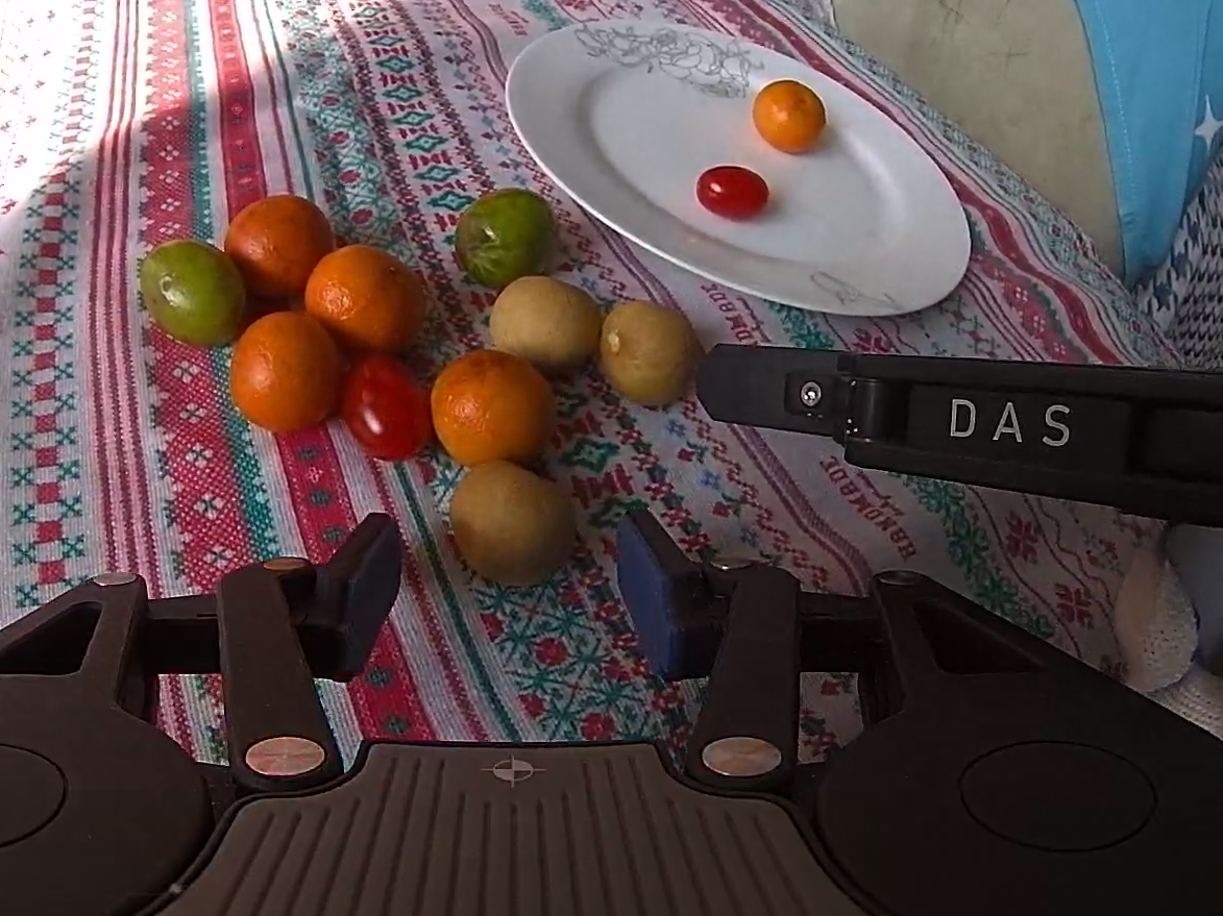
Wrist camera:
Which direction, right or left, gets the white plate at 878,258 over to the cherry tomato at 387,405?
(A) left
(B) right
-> (A) left
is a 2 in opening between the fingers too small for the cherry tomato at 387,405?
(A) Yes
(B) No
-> (B) No
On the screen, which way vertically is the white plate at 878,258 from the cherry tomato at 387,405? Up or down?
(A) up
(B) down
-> (A) up
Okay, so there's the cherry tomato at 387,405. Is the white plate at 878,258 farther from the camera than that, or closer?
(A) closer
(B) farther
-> (B) farther
